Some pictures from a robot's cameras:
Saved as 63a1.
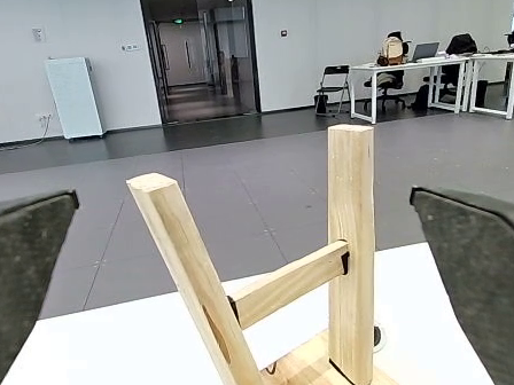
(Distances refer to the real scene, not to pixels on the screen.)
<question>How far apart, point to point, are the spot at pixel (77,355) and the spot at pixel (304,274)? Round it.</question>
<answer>around 12 inches</answer>
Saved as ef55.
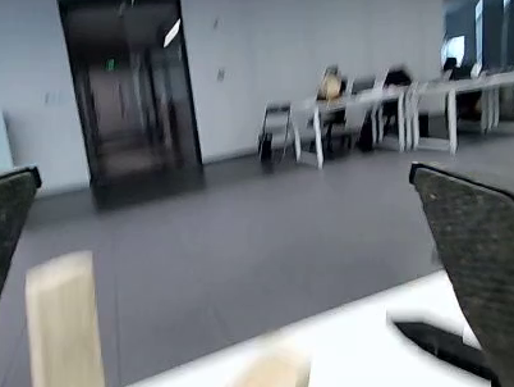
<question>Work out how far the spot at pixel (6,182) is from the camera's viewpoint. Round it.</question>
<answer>around 3 inches</answer>
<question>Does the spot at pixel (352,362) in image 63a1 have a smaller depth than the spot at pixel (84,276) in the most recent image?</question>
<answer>no</answer>
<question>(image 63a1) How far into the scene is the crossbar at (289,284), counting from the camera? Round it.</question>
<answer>around 9 inches</answer>
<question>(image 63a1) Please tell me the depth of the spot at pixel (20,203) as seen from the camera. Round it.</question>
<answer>around 3 inches</answer>
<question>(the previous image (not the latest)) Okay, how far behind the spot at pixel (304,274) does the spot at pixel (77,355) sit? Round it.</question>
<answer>around 6 inches</answer>
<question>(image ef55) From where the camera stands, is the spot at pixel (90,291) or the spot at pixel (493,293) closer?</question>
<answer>the spot at pixel (493,293)</answer>
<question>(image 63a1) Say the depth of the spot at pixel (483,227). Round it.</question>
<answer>around 3 inches</answer>
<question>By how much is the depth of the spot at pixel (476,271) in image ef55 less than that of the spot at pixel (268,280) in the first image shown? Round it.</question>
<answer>6 inches</answer>
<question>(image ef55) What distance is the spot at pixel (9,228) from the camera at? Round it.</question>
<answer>around 4 inches</answer>
